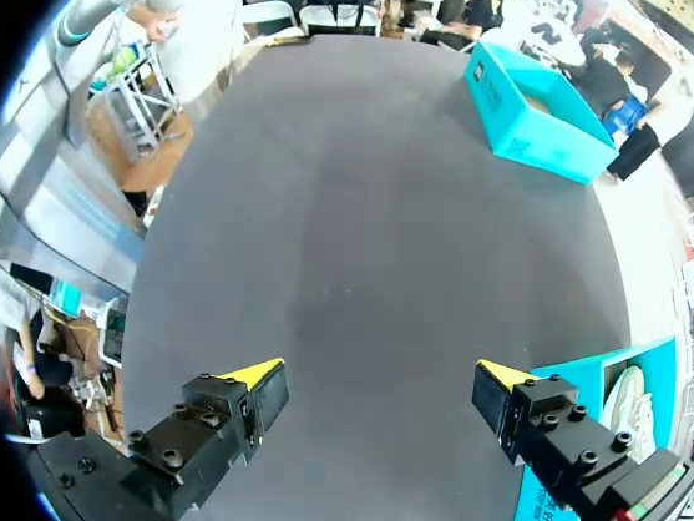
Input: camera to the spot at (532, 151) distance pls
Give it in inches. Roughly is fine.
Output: Relative to the camera, the spot at (532, 151) sits at a depth of 16 inches.
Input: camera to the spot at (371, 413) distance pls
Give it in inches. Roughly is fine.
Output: Relative to the camera, the spot at (371, 413) sits at a depth of 11 inches.
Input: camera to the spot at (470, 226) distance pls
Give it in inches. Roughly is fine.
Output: Relative to the camera, the spot at (470, 226) sits at a depth of 15 inches.
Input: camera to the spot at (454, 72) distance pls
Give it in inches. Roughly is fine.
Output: Relative to the camera, the spot at (454, 72) sits at a depth of 23 inches.
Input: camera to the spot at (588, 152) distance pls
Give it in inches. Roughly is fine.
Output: Relative to the camera, the spot at (588, 152) sits at a depth of 13 inches.
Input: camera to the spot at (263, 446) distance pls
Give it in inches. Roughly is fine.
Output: Relative to the camera, the spot at (263, 446) sits at a depth of 10 inches.
